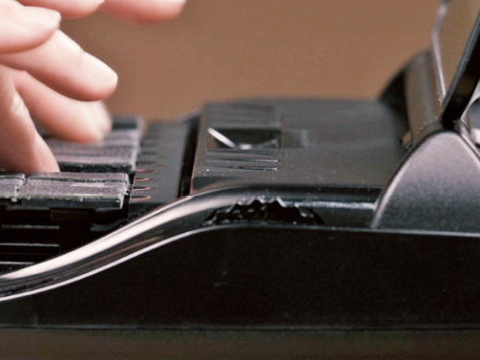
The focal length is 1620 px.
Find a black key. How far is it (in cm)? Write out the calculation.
Pixel: (74, 190)
Opposite edges: (17, 193), (128, 189)
Size in the image = √((128 − 17)² + (193 − 189)²) = 111 px
Real size ≈ 2.7 cm
Distance from the camera = focal length × real size / size in the image = 1620 × 2.7 / 111 = 39.4 cm
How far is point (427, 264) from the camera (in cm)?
37.7
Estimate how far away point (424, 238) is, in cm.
37.5
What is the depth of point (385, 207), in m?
0.378
